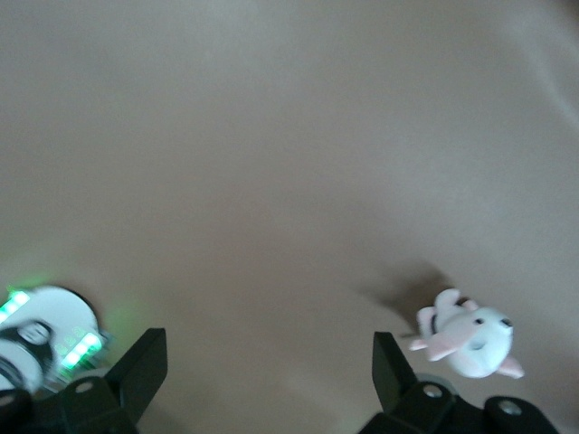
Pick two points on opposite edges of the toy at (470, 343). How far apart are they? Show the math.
Physical size ≈ 12.2 cm
Edge pixels: (456, 371), (489, 307)
Size in pixels = √((489 - 456)² + (371 - 307)²) = 72 px
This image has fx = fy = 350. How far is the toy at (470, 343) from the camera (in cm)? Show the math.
Depth = focal length · physical size / size in pixels = 350 · 12.2 / 72 = 59.3 cm
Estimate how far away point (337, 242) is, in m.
0.629
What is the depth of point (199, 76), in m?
0.545
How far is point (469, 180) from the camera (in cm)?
58.9
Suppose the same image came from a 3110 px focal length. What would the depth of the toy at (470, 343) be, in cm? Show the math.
Depth = focal length · physical size / size in pixels = 3110 · 12.2 / 72 = 527.0 cm
